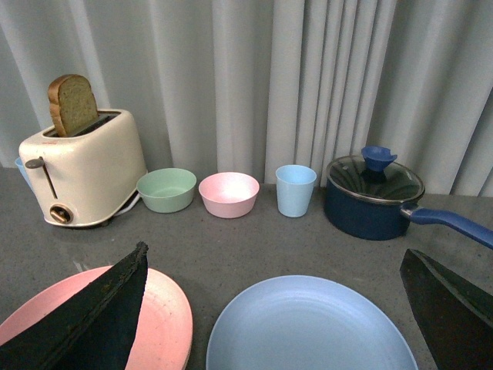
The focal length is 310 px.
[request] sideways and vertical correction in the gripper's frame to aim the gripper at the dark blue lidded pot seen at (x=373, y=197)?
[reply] Right by 19.3 centimetres / down by 18.7 centimetres
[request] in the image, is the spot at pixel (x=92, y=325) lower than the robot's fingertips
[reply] Yes
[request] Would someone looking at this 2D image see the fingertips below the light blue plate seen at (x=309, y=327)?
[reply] No
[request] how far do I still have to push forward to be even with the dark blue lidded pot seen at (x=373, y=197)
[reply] About 34.1 centimetres
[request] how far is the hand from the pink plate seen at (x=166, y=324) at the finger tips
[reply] About 32.5 centimetres
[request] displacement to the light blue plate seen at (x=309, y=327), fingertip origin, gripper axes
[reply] Right by 6.9 centimetres / down by 27.1 centimetres / forward by 16.7 centimetres
